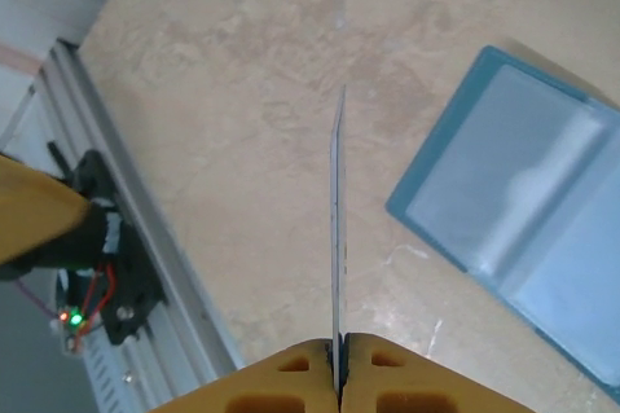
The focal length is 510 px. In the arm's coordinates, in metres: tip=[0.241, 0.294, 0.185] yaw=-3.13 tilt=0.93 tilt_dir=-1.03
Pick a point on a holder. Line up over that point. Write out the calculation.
Holder: pixel (576, 246)
Spot straight below the gripper: (555, 346)
Error right in the picture ~ 0.014 m
Error up in the picture ~ 0.043 m
Picture right, in the arm's axes = (cos(yaw), sin(yaw)) = (cos(-3.13), sin(-3.13)) = (-1.000, -0.012)
Picture up, in the arm's axes = (-sin(yaw), cos(yaw)) = (0.012, -1.000)
Move = error right * picture right + error up * picture up = 0.014 * (-1.000, -0.012) + 0.043 * (0.012, -1.000) = (-0.013, -0.043) m
New position = tip + move = (0.241, 0.294) + (-0.013, -0.043) = (0.228, 0.251) m
Length of the move = sqrt((-0.013)**2 + (-0.043)**2) = 0.045 m
Lined up before the move (within 0.02 m)? 0.045 >= 0.02, so no
